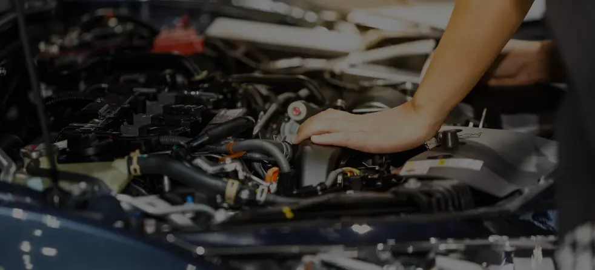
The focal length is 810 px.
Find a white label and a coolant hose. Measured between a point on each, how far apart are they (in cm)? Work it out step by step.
White label: pixel (439, 163), depth ≈ 111.4 cm
Coolant hose: pixel (193, 176), depth ≈ 111.5 cm
Offset across the image ≈ 33.9 cm
Depth offset = 111.5 - 111.4 = 0.1 cm
Distance = √(offset across the image² + depth offset²) = √(33.9² + 0.1²) = 33.9 cm
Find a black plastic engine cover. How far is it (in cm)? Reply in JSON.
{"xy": [487, 159], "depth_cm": 111.4}
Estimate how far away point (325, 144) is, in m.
1.182
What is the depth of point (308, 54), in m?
1.627
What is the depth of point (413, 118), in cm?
114.3
